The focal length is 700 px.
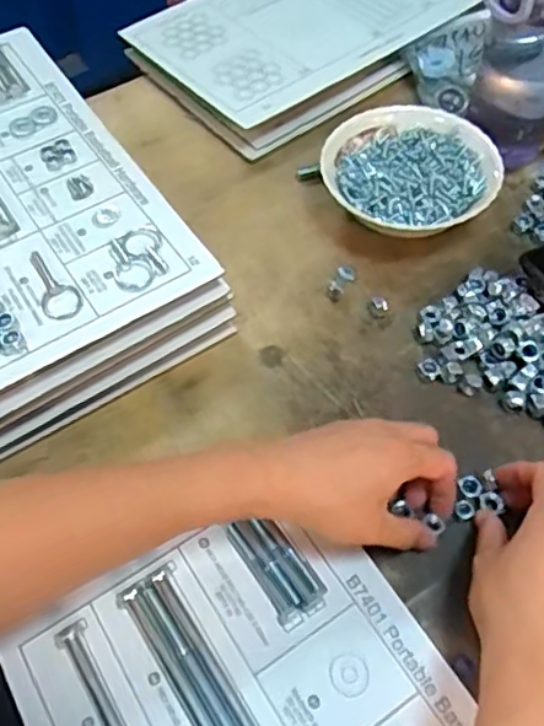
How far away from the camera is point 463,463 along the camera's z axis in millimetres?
509

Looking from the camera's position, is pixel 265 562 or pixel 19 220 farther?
pixel 19 220

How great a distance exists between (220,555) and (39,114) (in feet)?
1.342

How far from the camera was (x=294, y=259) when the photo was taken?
61.1 cm

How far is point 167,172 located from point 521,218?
331mm

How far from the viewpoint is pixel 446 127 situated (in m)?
0.624

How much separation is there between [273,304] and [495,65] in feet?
0.925

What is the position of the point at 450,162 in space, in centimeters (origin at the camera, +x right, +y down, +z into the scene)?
(15.4, -17.4, 60.9)

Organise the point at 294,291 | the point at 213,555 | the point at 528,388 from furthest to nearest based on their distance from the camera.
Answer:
the point at 294,291 > the point at 528,388 > the point at 213,555

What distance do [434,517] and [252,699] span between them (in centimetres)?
15.9

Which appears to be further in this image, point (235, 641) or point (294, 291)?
point (294, 291)

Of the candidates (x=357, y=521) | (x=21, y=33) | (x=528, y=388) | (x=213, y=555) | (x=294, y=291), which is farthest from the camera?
(x=21, y=33)

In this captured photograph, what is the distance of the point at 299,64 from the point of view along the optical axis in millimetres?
698

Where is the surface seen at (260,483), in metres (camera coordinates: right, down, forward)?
(-0.006, 0.068, 0.402)

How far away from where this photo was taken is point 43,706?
421 mm

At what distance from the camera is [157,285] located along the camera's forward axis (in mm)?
505

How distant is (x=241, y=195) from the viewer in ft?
2.129

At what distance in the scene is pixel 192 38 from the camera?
0.732 m

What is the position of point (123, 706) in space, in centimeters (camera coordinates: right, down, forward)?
(-8.8, 20.2, 42.1)

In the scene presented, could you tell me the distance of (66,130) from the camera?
59.5cm

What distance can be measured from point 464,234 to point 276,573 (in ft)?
1.108

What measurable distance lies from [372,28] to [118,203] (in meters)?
0.367

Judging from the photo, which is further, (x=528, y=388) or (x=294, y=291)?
(x=294, y=291)
